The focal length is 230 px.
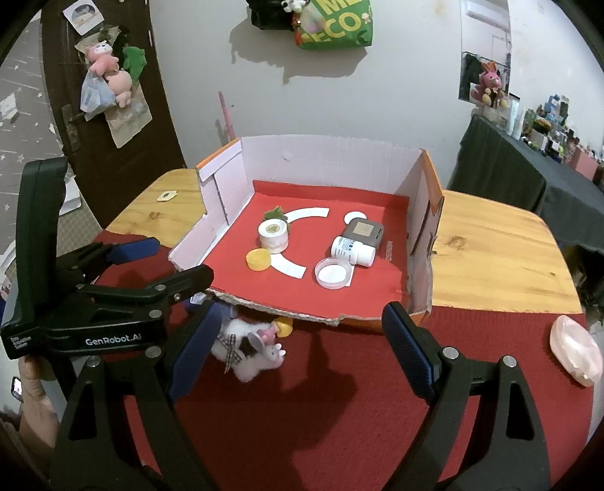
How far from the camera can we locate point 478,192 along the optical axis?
82.7cm

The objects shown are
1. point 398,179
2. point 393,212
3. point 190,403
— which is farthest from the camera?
point 393,212

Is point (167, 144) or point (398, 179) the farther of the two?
point (167, 144)

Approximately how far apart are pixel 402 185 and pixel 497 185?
2.393 feet

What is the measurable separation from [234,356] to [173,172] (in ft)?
1.829

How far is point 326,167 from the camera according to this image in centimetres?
33.1

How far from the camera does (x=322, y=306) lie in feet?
0.757

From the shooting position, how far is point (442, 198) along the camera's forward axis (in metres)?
0.170

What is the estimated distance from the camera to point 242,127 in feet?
4.078

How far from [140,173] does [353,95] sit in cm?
131.1

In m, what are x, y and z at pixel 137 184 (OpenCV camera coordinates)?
(-1.015, -0.352, 1.155)

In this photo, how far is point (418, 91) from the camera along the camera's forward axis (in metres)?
0.838

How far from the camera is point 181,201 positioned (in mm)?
433

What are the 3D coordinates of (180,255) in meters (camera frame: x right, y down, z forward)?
(-0.148, 0.018, 0.259)

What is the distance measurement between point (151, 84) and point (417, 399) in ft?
5.839

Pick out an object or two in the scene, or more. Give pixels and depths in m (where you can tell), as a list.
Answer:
- pink case (574, 349)
- red cloth (340, 397): 0.168 m
- white plush toy (249, 355): 0.190 m

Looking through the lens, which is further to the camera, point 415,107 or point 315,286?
point 415,107

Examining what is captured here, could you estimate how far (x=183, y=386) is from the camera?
6.3 cm
